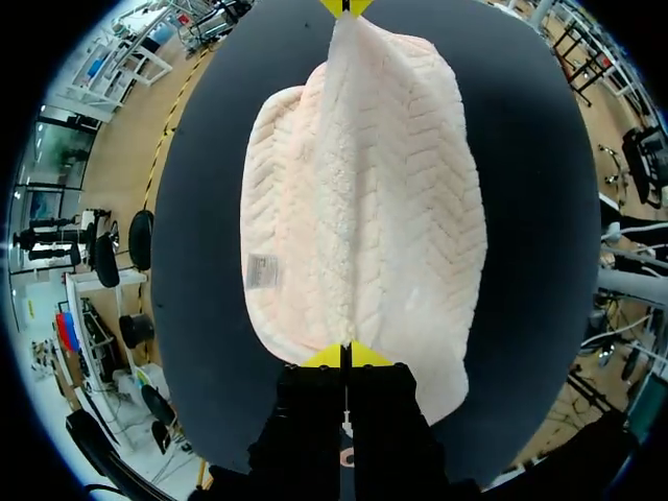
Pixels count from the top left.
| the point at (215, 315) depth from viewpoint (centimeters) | 22.3 |
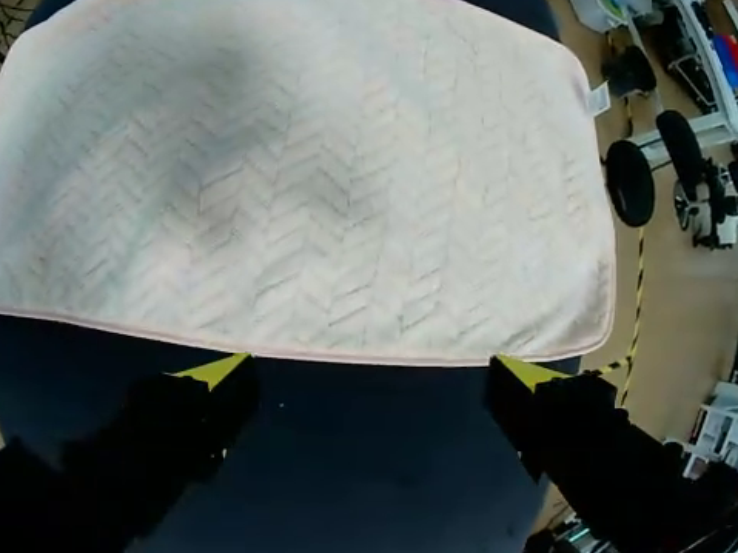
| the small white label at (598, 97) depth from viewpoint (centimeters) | 23.8 |
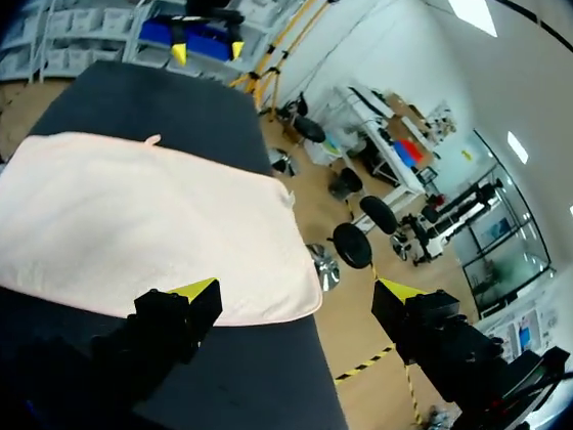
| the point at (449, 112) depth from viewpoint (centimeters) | 252.9 |
